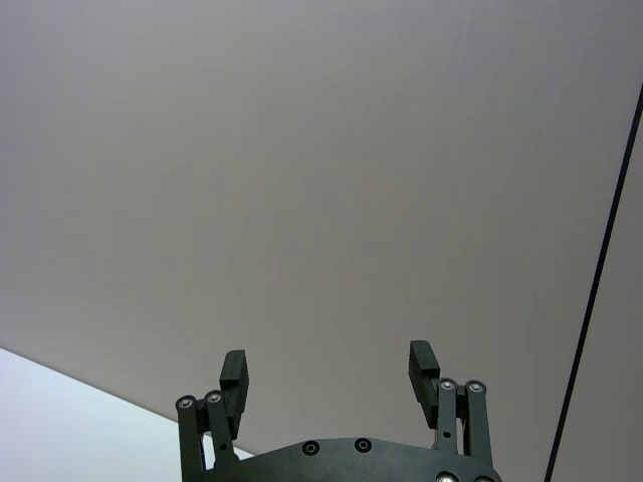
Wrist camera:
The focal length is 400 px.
How far does the surface at x=542, y=408 lie from the point of view of this shot? Answer in cm. Digits only.
Answer: 31.8
Which is closer: the surface at x=459, y=259, the surface at x=225, y=279?
Answer: surface at x=459, y=259
Range to the surface at x=66, y=113? Answer in cm. Digits only.
Answer: 47.9
What's the straight distance from the surface at x=99, y=209 over to the surface at x=152, y=47? Answer in cm. Digits only.
Answer: 19.7
Can you tell how far the surface at x=152, y=47 is from the camera? Answer in cm. Digits only.
Answer: 42.7
Ranking the surface at x=99, y=209 and the surface at x=331, y=372 by distance from the camera, which comes out farther?
Answer: surface at x=99, y=209
Please give distance of the surface at x=225, y=279 from the surface at x=459, y=259. Answer in cm. Digits only.
Answer: 23.5
